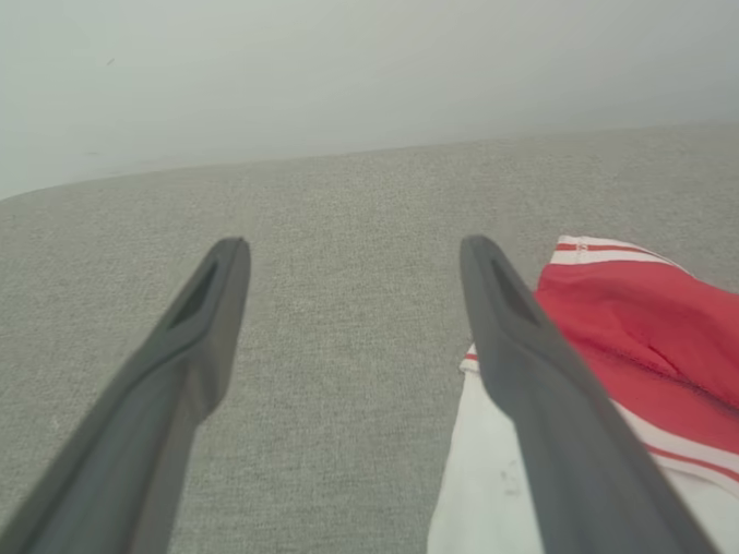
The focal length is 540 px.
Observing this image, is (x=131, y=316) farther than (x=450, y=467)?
Yes

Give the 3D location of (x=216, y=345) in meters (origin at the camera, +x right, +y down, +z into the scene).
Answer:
(-0.024, 0.011, 0.086)

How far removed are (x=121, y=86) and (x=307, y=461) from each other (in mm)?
522

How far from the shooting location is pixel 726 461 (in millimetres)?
185

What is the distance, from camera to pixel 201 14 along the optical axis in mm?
532

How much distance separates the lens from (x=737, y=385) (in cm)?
19.9

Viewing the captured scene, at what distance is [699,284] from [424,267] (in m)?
0.13

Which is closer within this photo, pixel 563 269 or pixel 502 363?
pixel 502 363

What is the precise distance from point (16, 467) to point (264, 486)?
0.354 ft

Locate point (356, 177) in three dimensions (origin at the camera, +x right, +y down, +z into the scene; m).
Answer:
(-0.010, -0.076, 0.402)

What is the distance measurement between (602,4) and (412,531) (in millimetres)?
564

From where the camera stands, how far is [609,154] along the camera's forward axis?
40.1 centimetres

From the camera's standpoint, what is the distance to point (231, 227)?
13.85 inches

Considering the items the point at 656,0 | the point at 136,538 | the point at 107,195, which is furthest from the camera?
the point at 656,0

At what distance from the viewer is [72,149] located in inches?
24.65

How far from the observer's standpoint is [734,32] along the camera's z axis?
22.26 inches

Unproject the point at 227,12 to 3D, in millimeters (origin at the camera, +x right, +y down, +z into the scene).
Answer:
(-149, -276, 532)

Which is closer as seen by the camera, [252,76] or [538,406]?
[538,406]

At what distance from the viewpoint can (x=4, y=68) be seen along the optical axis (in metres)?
0.56

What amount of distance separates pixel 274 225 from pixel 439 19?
0.34m

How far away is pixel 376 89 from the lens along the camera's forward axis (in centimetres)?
59.1

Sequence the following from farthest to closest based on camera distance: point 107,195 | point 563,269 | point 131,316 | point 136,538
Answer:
point 107,195, point 131,316, point 563,269, point 136,538

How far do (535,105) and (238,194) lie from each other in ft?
1.28
